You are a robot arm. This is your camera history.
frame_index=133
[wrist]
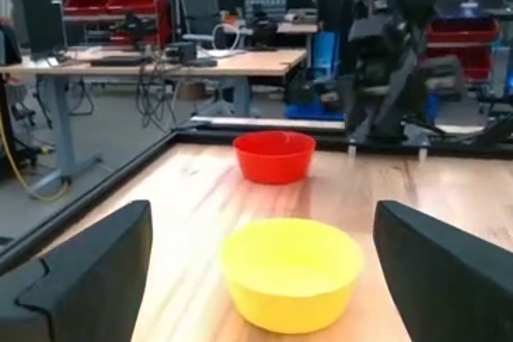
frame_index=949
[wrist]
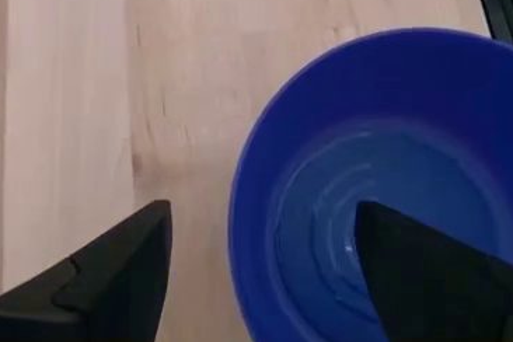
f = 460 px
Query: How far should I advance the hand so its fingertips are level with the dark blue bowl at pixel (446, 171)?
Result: approx. 51 millimetres
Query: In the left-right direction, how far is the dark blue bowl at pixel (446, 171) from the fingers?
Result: right: 68 millimetres
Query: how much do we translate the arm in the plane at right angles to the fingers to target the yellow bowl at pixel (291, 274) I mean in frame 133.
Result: right: 47 millimetres and down: 189 millimetres
